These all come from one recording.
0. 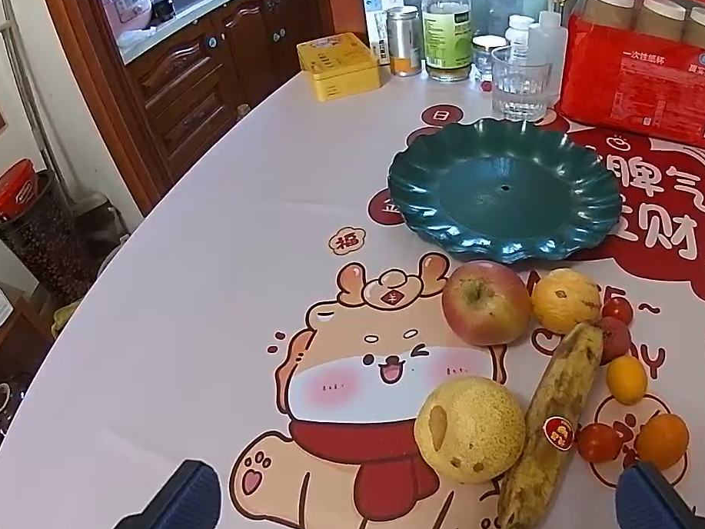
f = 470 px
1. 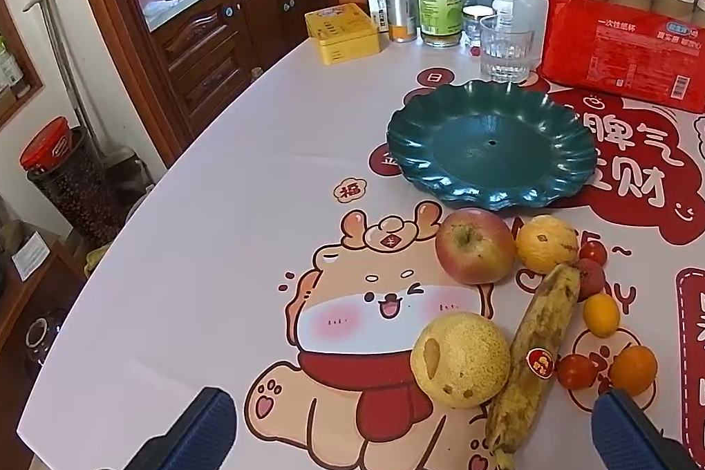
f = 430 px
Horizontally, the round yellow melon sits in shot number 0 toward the right.
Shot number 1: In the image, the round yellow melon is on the right.
